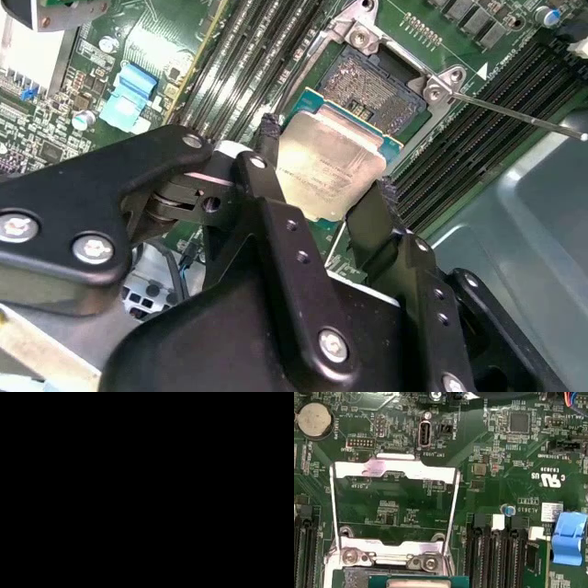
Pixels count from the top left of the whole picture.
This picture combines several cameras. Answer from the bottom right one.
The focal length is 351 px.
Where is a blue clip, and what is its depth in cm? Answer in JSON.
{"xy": [568, 537], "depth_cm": 20.3}
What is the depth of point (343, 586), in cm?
20.1
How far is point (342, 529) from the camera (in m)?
0.205
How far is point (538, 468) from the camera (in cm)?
20.9
